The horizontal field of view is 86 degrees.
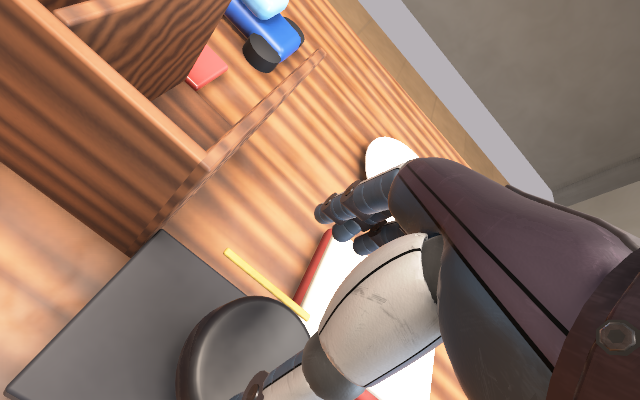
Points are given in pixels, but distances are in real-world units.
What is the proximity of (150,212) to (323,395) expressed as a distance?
5.71 inches

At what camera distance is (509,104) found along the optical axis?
4.041 meters

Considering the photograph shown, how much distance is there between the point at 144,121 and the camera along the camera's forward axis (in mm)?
145

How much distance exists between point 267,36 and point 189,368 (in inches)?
14.62

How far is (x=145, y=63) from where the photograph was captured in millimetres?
223

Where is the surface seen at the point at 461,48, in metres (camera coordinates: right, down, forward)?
(1.575, -1.687, 3.846)

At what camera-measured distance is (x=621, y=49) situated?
11.087ft

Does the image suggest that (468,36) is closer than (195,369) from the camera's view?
No

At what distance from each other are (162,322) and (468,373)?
0.582ft

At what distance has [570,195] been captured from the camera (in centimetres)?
426.1

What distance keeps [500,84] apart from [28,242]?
14.939 feet

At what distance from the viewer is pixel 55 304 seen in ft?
0.659

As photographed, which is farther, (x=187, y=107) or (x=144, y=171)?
(x=187, y=107)

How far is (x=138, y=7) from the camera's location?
0.167m

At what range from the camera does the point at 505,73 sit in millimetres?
3853

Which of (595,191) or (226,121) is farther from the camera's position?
(595,191)

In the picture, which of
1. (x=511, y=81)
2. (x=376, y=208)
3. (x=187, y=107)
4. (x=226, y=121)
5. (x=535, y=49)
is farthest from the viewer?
(x=511, y=81)

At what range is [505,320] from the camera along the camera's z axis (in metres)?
0.053

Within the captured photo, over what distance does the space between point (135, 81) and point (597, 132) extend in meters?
4.966

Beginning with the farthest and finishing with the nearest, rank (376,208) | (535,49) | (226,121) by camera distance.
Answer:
(535,49) > (226,121) > (376,208)

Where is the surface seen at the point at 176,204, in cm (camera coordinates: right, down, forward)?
(-7.3, 0.2, 17.5)

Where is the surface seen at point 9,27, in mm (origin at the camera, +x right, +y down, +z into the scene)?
(-123, -68, 137)

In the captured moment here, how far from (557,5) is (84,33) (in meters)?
4.376
